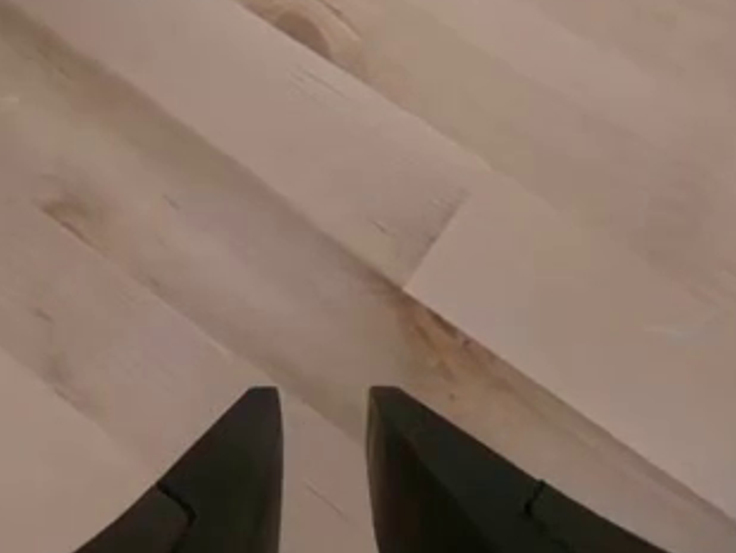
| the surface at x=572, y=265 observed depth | 9 in. |
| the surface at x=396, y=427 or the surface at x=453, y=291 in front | The surface at x=396, y=427. |
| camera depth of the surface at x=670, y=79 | 9 in. |
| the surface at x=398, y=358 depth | 9 in. |
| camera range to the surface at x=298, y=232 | 10 in. |
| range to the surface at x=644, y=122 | 9 in. |
